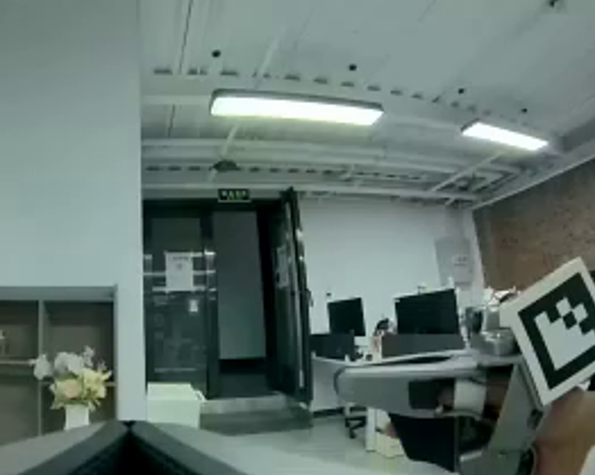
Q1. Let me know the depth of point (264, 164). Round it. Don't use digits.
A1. Three hundred seventy-four centimetres.

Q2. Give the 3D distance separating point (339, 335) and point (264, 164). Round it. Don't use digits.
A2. One hundred eighty-six centimetres.

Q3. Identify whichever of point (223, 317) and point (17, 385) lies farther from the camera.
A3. Point (223, 317).

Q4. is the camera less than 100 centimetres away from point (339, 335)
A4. No.

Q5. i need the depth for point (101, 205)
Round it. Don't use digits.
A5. One hundred nine centimetres.

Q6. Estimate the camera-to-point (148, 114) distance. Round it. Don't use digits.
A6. Two hundred forty-two centimetres.

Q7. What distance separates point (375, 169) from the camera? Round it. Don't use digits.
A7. Four hundred twenty-two centimetres.

